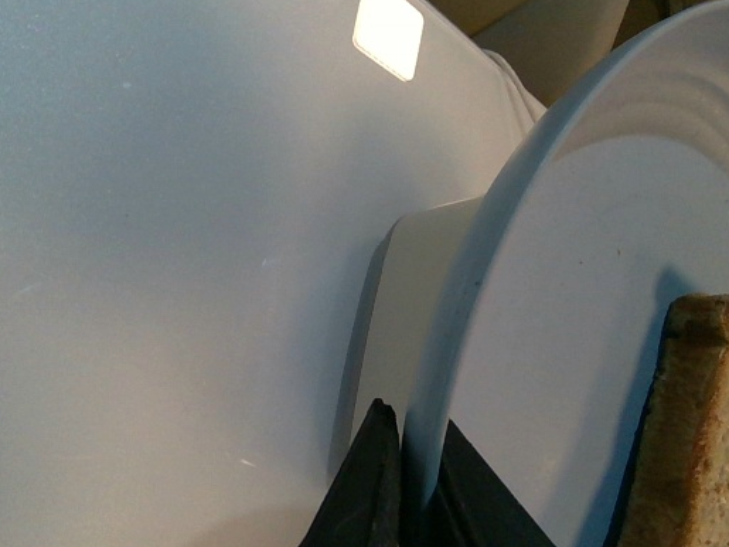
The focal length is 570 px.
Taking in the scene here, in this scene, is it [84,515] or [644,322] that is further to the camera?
[84,515]

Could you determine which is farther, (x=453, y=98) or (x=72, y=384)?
(x=453, y=98)

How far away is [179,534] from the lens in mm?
328

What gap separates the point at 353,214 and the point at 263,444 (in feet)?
0.610

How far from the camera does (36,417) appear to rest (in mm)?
296

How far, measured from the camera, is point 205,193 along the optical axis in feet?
1.237

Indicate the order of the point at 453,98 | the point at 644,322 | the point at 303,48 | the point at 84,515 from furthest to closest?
1. the point at 453,98
2. the point at 303,48
3. the point at 84,515
4. the point at 644,322

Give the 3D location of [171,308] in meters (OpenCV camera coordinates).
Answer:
(-0.121, 0.022, 0.350)

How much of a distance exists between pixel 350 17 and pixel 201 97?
0.532ft

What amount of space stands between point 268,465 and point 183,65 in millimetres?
273

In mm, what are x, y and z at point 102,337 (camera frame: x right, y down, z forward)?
(-153, 37, 323)

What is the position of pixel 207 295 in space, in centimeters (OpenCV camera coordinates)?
(-10.2, 1.4, 36.5)

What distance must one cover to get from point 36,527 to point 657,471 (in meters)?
0.300

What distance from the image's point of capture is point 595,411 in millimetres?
137

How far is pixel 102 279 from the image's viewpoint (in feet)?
1.079

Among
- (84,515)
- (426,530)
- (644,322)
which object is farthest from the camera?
(84,515)

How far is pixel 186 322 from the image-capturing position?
354 mm

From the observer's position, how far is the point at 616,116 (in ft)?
0.437

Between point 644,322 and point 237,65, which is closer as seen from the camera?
point 644,322

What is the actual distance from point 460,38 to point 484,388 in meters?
0.506

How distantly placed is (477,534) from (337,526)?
0.017m

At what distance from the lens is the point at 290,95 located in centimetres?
43.0

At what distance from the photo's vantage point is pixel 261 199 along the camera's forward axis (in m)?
0.401
